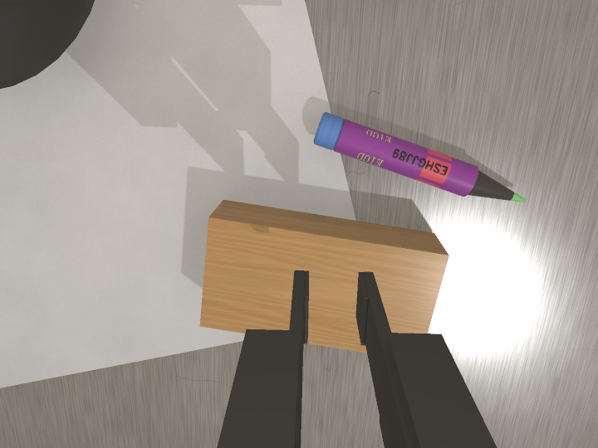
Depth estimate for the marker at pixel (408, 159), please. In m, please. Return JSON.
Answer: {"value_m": 0.20}
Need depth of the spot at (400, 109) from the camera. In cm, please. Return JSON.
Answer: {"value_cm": 21}
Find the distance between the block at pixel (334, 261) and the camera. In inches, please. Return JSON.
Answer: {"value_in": 8}
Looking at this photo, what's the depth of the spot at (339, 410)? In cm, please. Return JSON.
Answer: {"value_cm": 26}
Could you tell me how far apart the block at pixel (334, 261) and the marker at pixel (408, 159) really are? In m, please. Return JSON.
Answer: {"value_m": 0.06}
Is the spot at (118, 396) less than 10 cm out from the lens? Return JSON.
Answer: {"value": false}
